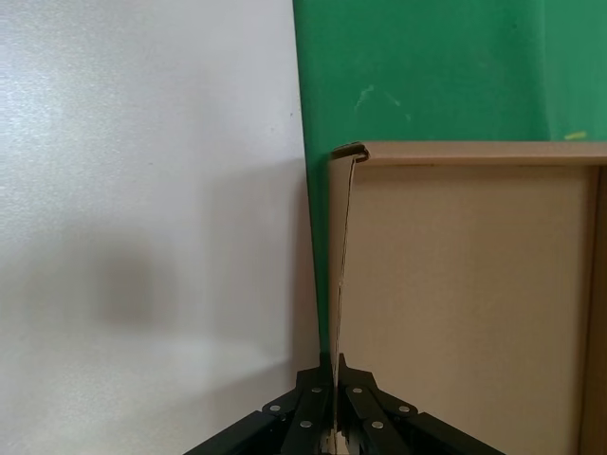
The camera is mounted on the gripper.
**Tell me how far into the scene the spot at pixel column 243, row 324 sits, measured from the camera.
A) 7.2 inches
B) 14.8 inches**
A

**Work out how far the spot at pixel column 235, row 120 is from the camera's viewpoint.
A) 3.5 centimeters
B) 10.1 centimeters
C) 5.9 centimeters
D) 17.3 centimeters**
D

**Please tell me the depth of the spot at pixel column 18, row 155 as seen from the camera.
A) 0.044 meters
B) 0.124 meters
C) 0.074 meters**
B

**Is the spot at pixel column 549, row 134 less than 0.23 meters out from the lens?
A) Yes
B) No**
B

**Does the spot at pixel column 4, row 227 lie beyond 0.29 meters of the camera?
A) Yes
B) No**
B

